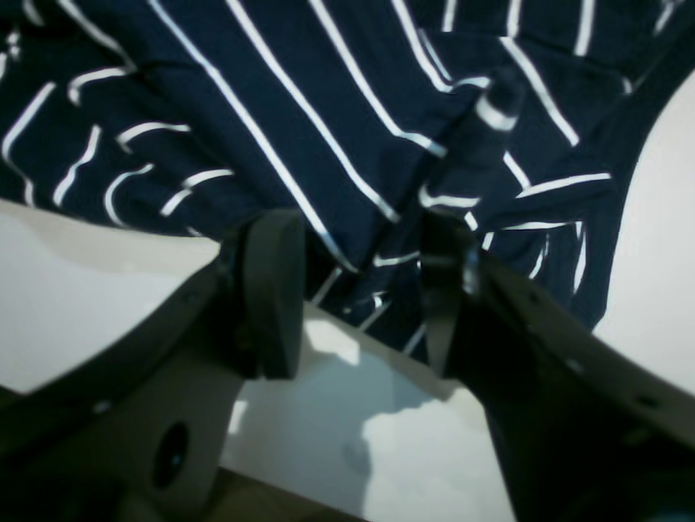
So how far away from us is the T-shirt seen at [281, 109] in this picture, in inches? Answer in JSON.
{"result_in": 6.6}
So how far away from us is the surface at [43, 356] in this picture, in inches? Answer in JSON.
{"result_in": 8.9}
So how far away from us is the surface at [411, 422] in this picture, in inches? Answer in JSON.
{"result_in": 8.9}
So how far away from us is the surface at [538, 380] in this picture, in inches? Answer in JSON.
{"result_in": 2.5}
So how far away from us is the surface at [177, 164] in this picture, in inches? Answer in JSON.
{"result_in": 7.0}
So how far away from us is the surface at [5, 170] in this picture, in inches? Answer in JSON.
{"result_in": 7.0}
